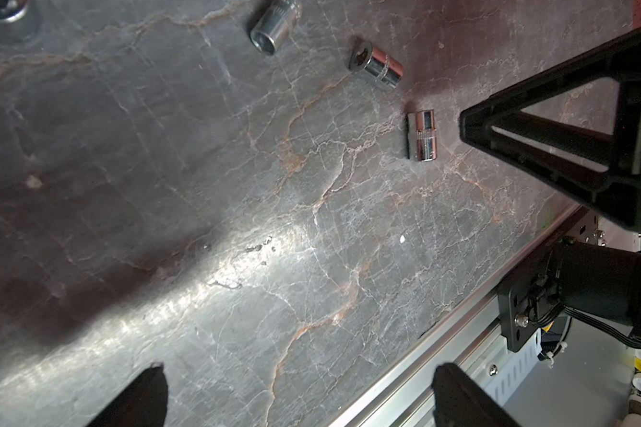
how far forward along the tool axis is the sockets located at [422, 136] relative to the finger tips 13.6 centimetres.
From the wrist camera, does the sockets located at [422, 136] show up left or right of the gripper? Right.
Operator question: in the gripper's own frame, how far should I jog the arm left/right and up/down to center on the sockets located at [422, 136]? Right by 7.8 centimetres; up by 2.9 centimetres.
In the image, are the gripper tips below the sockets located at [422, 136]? Yes.
